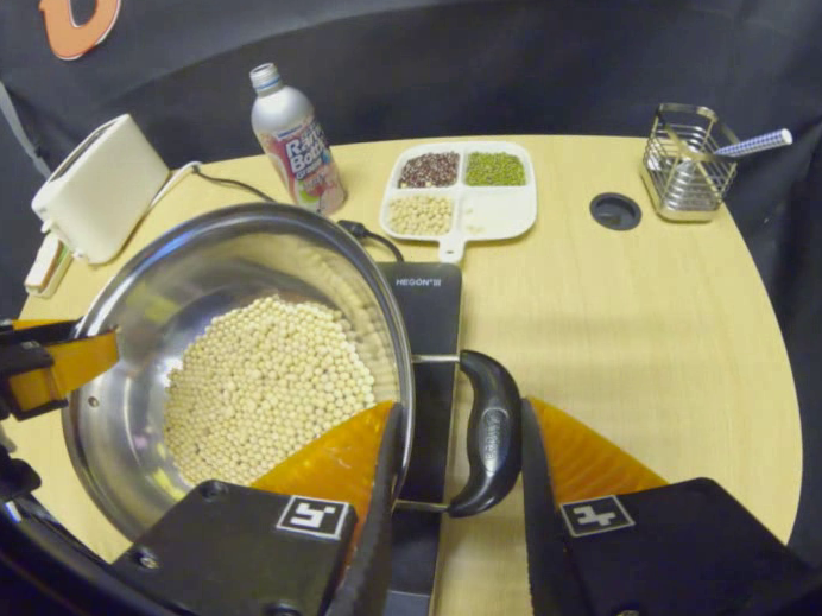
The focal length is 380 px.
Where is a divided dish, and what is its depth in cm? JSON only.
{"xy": [462, 189], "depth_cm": 39.2}
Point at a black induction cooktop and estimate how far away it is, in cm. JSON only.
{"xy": [429, 332], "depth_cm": 25.2}
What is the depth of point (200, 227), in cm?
21.6
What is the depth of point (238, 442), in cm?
18.0
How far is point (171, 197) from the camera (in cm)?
51.2
